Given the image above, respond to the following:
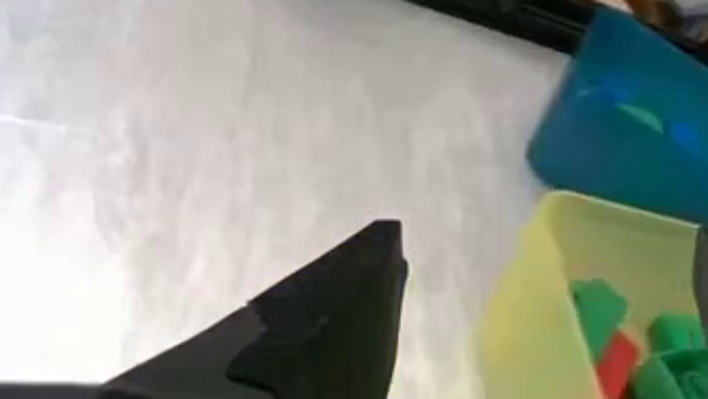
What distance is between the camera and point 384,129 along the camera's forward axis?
367mm

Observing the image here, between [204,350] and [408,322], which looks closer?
[204,350]

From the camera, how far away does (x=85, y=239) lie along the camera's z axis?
0.262 m

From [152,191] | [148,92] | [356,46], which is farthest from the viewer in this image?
[356,46]

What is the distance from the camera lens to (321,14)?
416mm

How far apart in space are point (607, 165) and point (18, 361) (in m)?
0.278

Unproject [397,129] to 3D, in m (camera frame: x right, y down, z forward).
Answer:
(0.024, -0.038, 0.372)

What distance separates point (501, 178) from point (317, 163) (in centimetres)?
10.7

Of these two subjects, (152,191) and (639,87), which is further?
(639,87)

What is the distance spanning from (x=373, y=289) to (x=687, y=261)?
10.70 inches

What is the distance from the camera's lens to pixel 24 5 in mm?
327

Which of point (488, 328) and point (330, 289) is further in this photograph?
point (488, 328)

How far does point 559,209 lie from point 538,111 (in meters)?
0.183

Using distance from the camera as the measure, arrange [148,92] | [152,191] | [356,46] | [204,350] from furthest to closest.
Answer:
[356,46]
[148,92]
[152,191]
[204,350]

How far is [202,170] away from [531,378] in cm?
15.5

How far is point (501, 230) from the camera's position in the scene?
13.67 inches

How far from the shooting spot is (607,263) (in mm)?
305

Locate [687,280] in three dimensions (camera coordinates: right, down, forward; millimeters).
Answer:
(161, 40, 322)

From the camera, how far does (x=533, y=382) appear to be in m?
0.244

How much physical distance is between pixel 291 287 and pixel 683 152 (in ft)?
1.021

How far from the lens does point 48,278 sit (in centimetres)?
24.8

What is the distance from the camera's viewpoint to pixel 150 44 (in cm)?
34.1

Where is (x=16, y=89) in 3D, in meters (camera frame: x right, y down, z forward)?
(-0.129, -0.044, 0.295)
